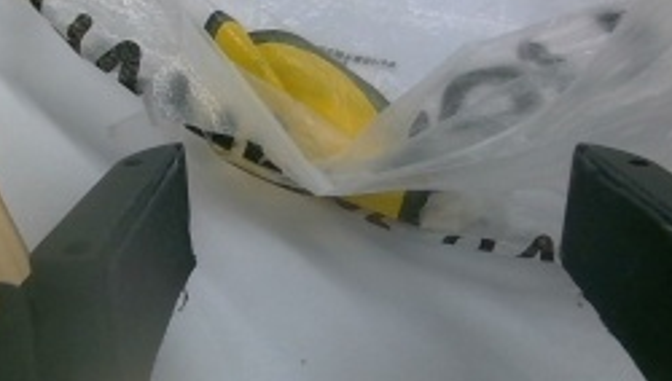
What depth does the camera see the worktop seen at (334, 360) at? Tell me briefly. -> About 15.2 centimeters.
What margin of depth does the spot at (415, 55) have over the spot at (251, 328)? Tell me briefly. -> The spot at (415, 55) sits 4.5 centimeters further back.
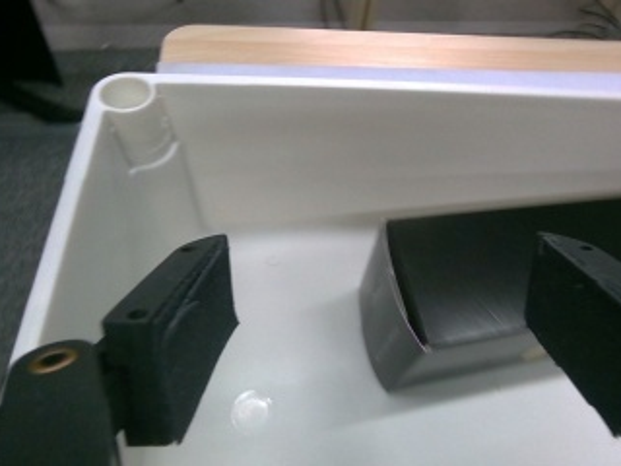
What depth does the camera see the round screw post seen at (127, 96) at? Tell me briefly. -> About 14.0 centimeters.
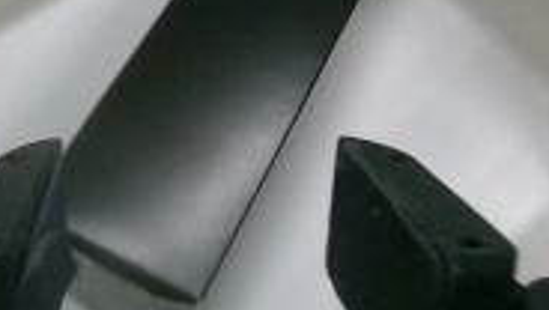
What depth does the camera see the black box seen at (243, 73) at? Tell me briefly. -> About 18.0 centimeters.
